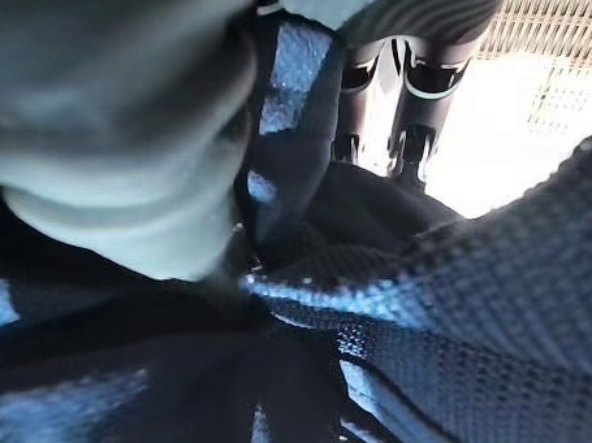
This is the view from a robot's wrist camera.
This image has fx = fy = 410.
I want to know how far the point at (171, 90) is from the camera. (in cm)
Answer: I'd say 5 cm.
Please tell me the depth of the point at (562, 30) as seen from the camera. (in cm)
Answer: The camera is 48 cm from the point at (562, 30).
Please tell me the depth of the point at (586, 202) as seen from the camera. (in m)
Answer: Somewhere near 0.04 m.
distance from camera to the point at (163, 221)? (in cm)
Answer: Somewhere near 6 cm.
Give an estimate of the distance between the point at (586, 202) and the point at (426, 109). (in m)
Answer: 0.11 m or so.
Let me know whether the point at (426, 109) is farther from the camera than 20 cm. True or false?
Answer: False.
